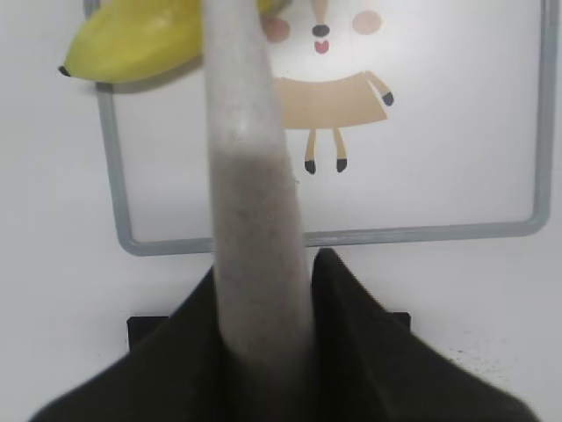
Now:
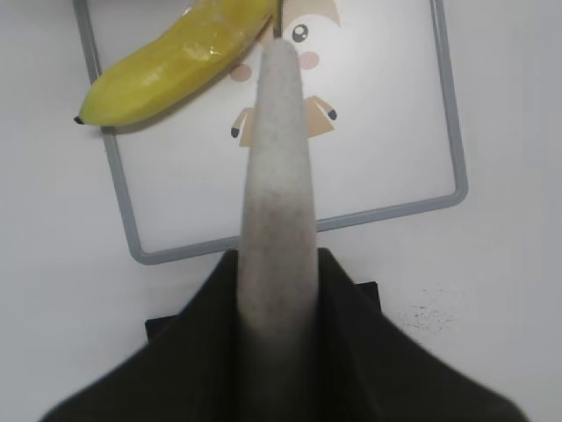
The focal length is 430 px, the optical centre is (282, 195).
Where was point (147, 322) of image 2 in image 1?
[130, 320]
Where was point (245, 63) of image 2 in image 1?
[282, 17]
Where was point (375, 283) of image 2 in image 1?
[408, 315]
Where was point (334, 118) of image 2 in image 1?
[389, 103]
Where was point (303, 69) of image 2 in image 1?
[357, 34]
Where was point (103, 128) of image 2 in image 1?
[97, 84]
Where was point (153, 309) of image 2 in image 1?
[139, 307]
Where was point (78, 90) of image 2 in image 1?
[71, 31]
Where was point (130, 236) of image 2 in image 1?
[119, 219]
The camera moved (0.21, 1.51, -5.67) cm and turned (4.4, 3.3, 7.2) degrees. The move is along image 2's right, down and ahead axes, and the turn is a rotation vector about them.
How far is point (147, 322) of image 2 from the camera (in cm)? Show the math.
Match in image 1: (130, 320)
Lens distortion: small
Corrected for the turn = (130, 320) rotated by (-4.4, -3.3, -7.2) degrees = (117, 381)
Shift in y = 381 − 322 = 59 px
Pixels from centre = 381 − 195 = 186 px
Depth = (focal length × move down − pixels from centre × move ahead) / shift = (430 × 1.51 − 186 × (-5.67)) / 59 = (649.3 − (-1054.62)) / 59 = 1703.92 / 59 = 28.9 cm
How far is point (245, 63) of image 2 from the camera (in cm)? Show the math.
Match in image 1: (282, 17)
Lens distortion: small
Corrected for the turn = (282, 17) rotated by (-4.4, -3.3, -7.2) degrees = (238, 57)
Shift in x = 238 − 245 = -7 px, too small to triangulate
Depth ≈ 26.5 cm
